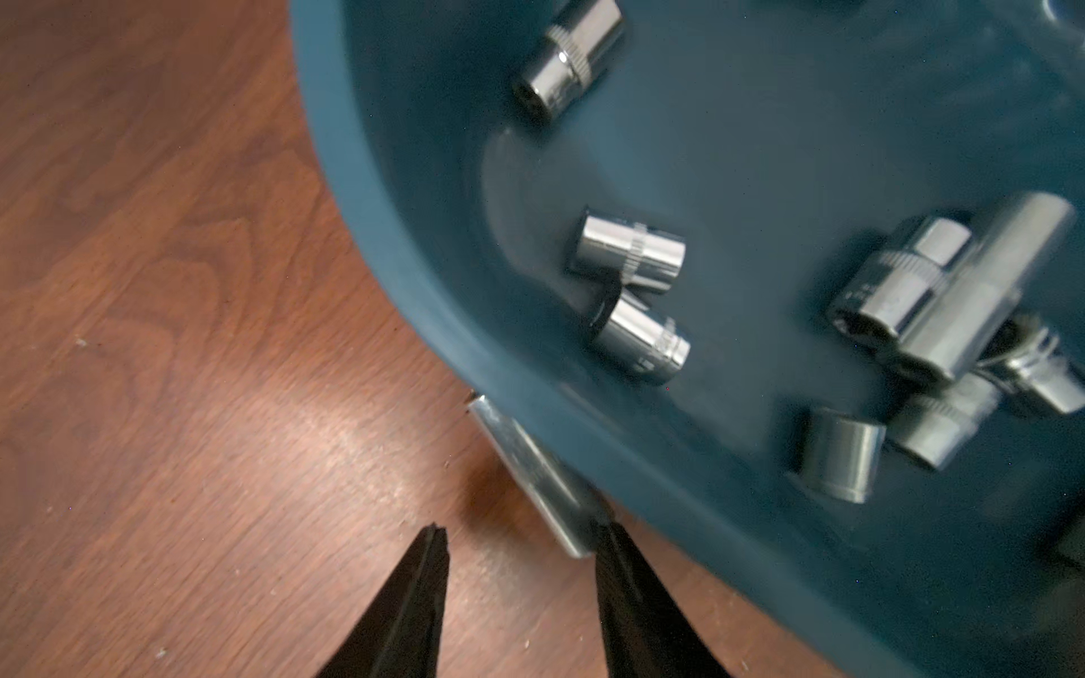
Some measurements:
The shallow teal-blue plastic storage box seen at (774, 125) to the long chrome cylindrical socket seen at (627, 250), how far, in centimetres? roughly 5.7 centimetres
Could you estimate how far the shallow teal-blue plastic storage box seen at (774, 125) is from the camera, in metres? roughly 0.103 metres
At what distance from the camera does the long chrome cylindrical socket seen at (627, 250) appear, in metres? roughly 0.091 metres
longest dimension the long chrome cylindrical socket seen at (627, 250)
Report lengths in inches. roughly 1.0 inches
